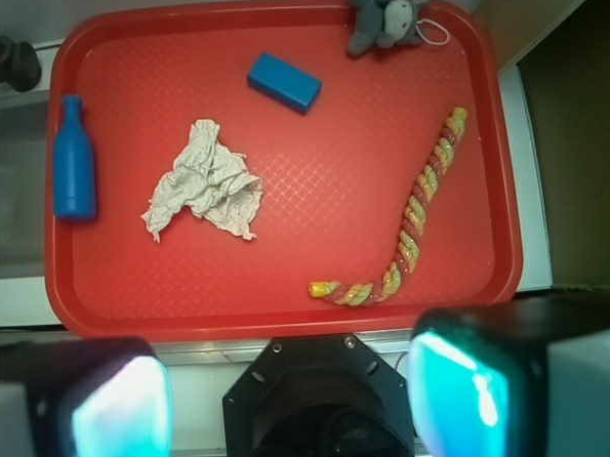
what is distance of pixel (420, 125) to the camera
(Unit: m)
About 0.318 meters
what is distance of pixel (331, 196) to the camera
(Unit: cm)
About 30.5 centimeters
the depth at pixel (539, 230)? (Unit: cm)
About 31.8 centimeters
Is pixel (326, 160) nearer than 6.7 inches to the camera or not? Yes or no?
No
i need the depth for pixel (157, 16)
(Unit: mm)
About 300 millimeters
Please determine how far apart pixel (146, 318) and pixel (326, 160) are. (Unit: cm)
About 21.1 centimeters
